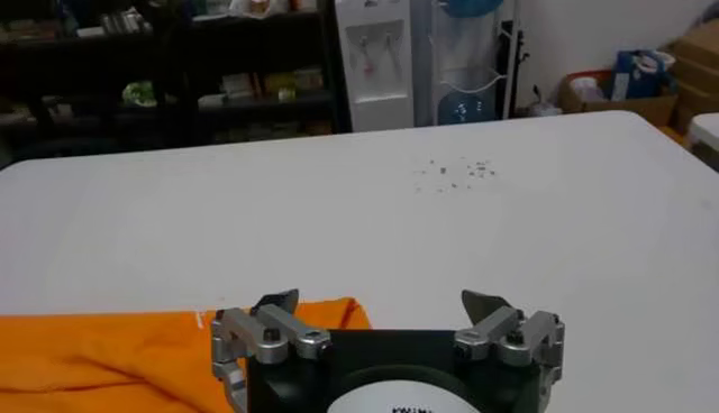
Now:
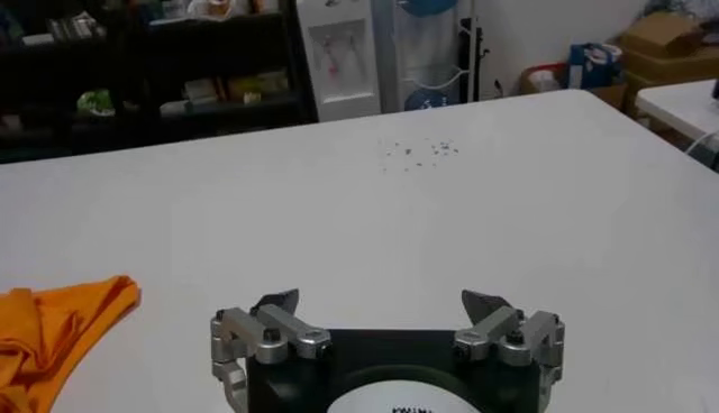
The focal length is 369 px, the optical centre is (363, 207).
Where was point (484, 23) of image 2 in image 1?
[526, 26]
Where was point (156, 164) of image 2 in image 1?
[195, 167]
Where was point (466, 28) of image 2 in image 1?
[507, 31]
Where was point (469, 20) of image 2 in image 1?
[510, 23]
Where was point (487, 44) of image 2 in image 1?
[527, 48]
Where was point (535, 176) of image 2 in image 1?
[574, 207]
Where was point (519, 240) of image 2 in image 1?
[555, 277]
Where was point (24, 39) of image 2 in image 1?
[78, 32]
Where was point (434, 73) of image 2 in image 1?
[470, 76]
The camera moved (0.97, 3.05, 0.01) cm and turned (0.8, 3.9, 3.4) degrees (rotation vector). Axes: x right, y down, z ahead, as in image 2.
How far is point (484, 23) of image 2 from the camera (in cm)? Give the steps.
In image 1: (526, 26)
Lens distortion: small
Without the rotation = (526, 26) rotated by (-0.8, -3.9, -3.4) degrees = (485, 29)
Parallax in y = 29 - 23 = 6 px, too small to triangulate
Depth ~ 188.9 cm
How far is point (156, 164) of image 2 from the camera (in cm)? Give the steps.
In image 1: (195, 167)
Lens distortion: small
Without the rotation = (195, 167) rotated by (-0.8, -3.9, -3.4) degrees = (162, 182)
Parallax in y = 182 - 164 = 18 px
Pixels from centre = 182 - 207 = -25 px
Depth = (focal length * move down - pixels from centre * move ahead) / parallax = (369 * 3.05 - (-25) * 0.01) / 18 = (1125.45 - (-0.25)) / 18 = 1125.7 / 18 = 62.5 cm
